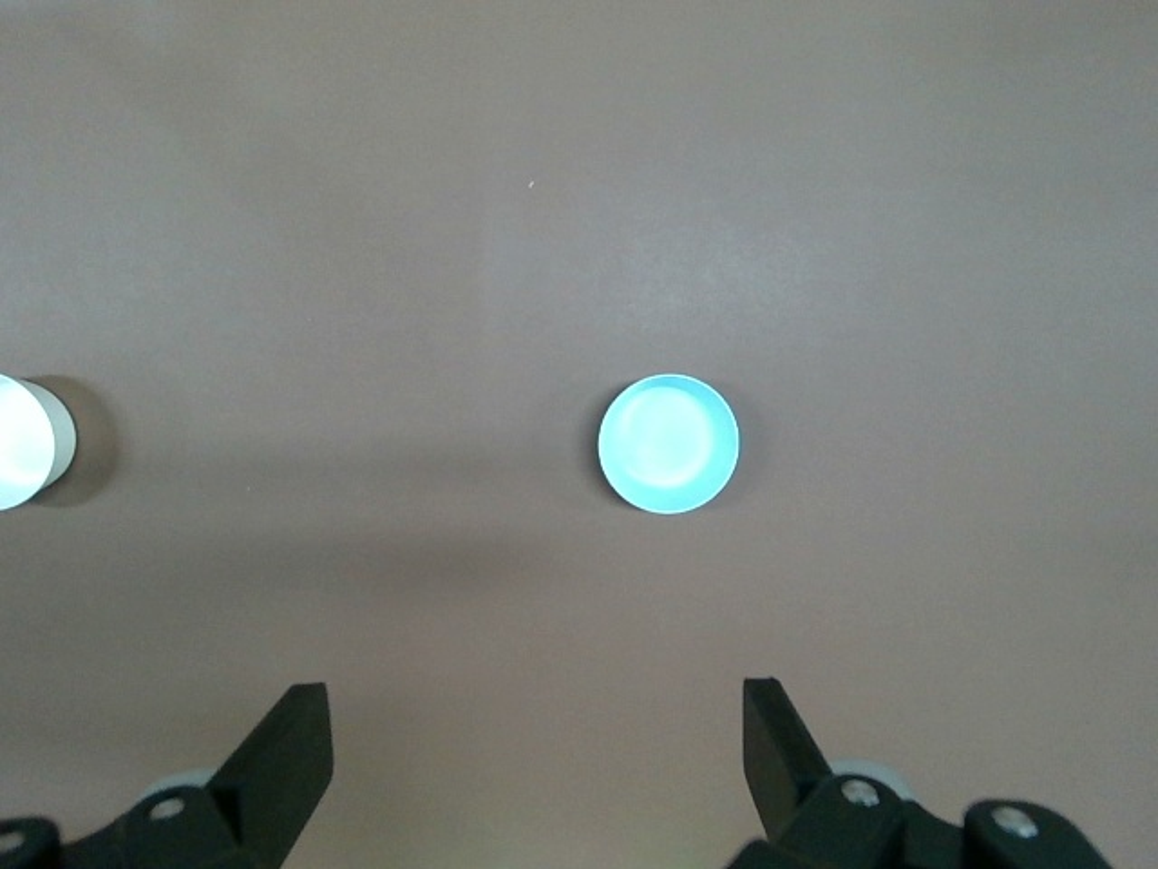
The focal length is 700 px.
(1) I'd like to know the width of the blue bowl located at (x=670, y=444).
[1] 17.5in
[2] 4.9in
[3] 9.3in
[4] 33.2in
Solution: 2
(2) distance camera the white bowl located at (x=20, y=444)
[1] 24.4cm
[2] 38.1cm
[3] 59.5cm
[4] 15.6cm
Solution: 3
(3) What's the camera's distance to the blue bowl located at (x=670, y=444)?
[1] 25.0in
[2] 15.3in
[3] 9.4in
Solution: 1
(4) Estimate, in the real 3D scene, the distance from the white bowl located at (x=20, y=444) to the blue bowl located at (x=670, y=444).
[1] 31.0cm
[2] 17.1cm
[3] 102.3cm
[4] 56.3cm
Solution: 4
